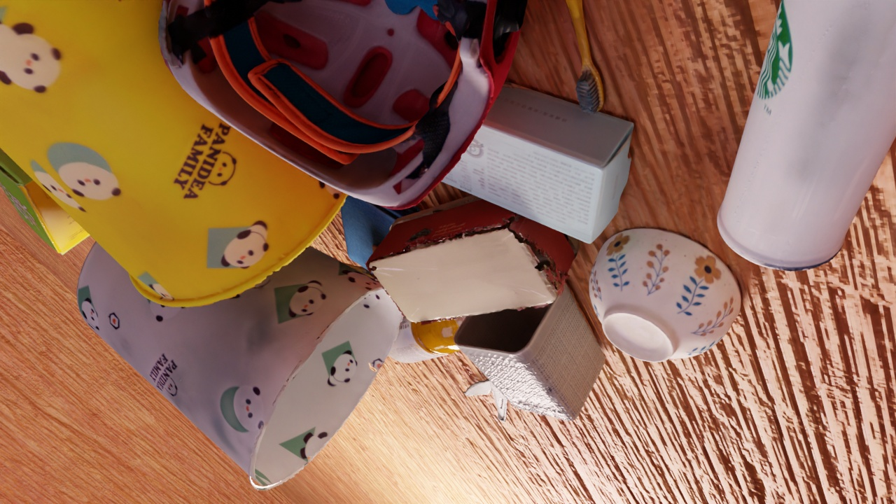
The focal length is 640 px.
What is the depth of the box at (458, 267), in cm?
54.4
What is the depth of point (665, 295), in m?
0.458
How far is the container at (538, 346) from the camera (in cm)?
60.8
